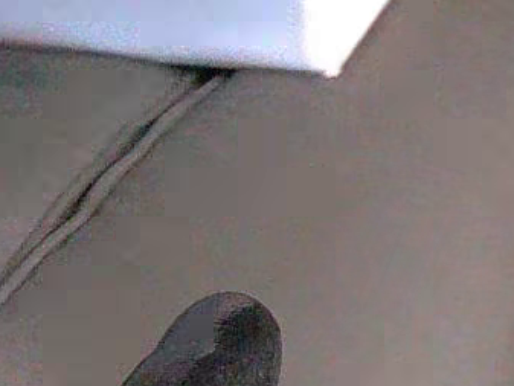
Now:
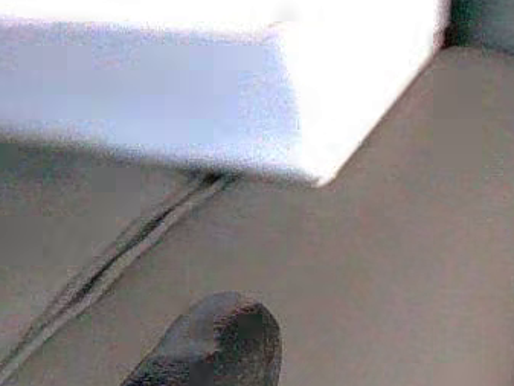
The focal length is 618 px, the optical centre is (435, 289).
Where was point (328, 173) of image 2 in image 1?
[335, 66]
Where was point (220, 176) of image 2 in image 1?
[214, 72]
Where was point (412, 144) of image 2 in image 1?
[425, 30]
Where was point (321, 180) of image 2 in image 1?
[326, 73]
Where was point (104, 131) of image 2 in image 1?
[76, 29]
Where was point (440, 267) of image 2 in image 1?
[462, 169]
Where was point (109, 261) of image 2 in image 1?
[94, 178]
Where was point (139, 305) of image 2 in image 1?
[131, 226]
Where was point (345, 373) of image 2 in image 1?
[363, 291]
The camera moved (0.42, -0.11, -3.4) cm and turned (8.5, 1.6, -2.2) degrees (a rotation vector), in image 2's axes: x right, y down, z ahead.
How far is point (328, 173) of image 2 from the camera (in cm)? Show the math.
Same point in image 1: (335, 66)
Lens distortion: small
Without the rotation = (335, 66) rotated by (-8.5, -1.6, 2.2) degrees = (328, 160)
Disparity in y = 160 - 173 = -13 px
Pixels from centre = 160 - 289 = -129 px
Depth = (focal length × move down - pixels from centre × move ahead) / disparity = (618 × (-0.11) - (-129) × (-3.4)) / (-13) = (-67.98 - 438.6) / (-13) = -506.58 / (-13) = 39.0 cm
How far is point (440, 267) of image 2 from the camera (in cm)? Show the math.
Same point in image 1: (462, 169)
Lens distortion: small
Without the rotation = (462, 169) rotated by (-8.5, -1.6, 2.2) degrees = (447, 263)
Disparity in x = 447 - 440 = 7 px, too small to triangulate
Depth ≈ 37.4 cm
